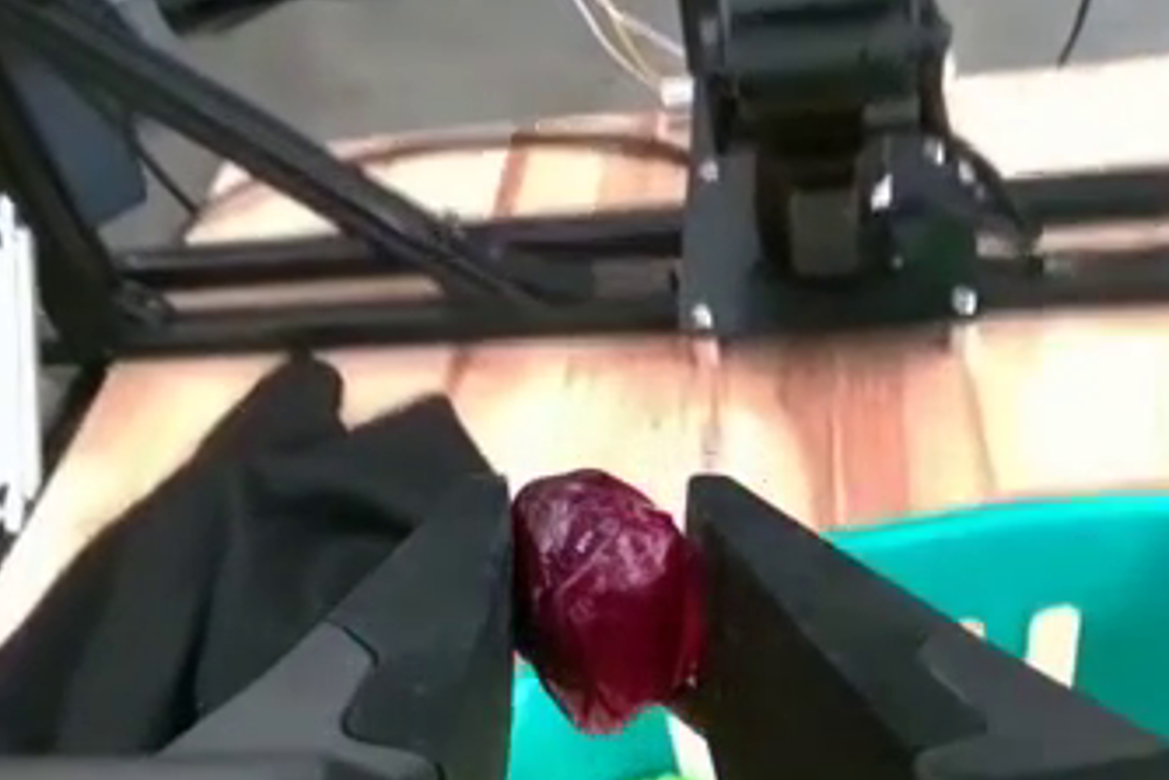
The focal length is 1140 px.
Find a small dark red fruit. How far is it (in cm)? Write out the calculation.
Location: (596, 592)
Endpoints: (605, 472), (617, 731)
Apparent size = sqrt((617 - 605)^2 + (731 - 472)^2) = 259 px
Physical size ≈ 2.1 cm
Depth = focal length * physical size / apparent size = 1140 * 2.1 / 259 = 9.2 cm
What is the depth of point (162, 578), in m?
0.41
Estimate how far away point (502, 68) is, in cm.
247.7
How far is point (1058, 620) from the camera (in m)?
0.31
